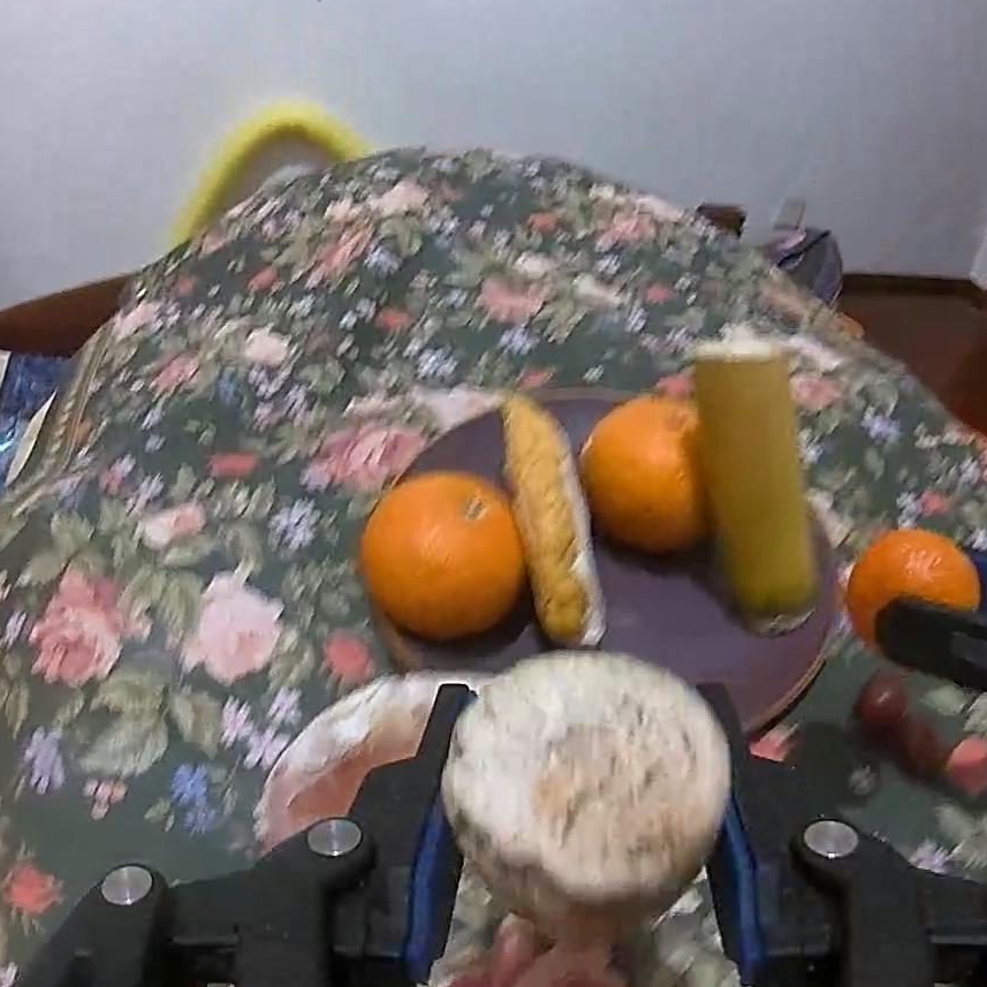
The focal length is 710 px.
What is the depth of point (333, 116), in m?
1.182
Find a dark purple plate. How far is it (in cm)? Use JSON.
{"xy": [665, 606], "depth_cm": 28.5}
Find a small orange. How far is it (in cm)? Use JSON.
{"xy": [441, 544], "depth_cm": 23.7}
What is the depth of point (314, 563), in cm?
27.5
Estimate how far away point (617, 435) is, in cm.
28.1
